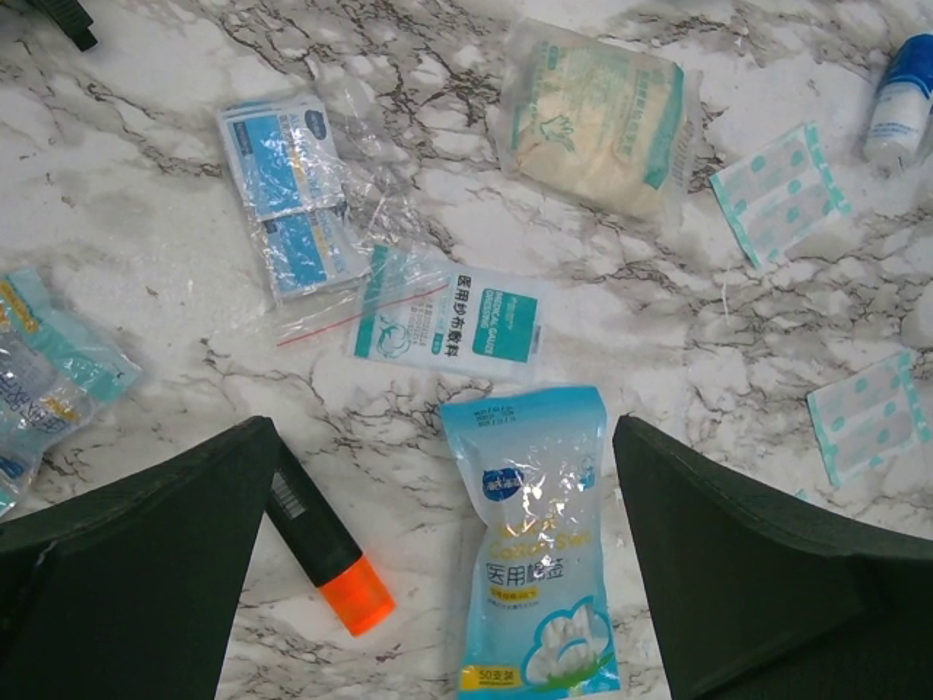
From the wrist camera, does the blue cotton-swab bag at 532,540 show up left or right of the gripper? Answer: Right
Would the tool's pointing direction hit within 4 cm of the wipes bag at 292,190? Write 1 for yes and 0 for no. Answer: 0
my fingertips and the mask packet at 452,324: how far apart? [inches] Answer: 6.3 in
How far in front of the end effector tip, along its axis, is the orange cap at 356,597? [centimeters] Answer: 0.8 cm
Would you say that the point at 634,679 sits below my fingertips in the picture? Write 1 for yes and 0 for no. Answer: 1
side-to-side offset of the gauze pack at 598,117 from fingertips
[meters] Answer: 0.076 m right
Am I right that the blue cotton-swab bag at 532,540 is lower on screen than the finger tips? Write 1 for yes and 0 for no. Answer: 1
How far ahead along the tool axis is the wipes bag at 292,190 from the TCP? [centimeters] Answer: 15.7 cm
